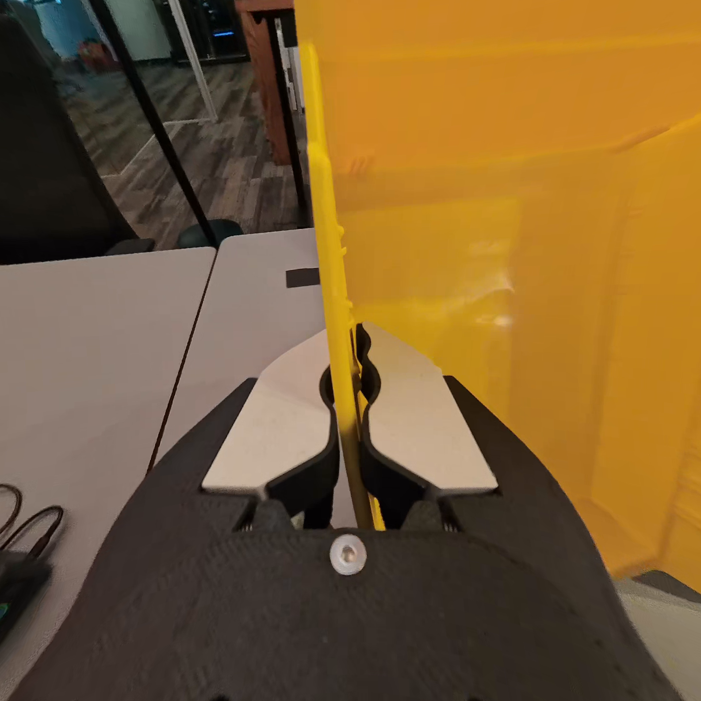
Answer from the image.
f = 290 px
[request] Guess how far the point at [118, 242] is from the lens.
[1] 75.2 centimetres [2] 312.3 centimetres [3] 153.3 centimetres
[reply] 1
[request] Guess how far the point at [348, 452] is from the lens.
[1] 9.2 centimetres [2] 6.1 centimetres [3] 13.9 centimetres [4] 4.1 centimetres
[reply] 1
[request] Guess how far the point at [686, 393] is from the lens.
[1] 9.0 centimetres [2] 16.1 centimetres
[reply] 2
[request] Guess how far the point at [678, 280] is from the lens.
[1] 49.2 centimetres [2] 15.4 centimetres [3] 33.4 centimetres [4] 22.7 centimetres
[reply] 2
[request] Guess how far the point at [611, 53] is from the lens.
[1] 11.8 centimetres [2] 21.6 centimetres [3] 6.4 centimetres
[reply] 1
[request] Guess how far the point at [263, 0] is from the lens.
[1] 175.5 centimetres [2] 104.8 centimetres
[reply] 2
